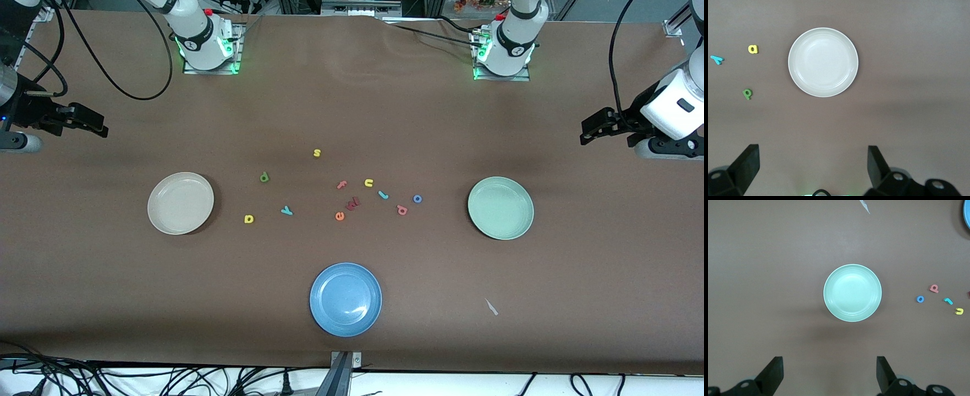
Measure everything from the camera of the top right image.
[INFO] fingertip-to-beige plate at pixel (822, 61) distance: 39.6 centimetres.
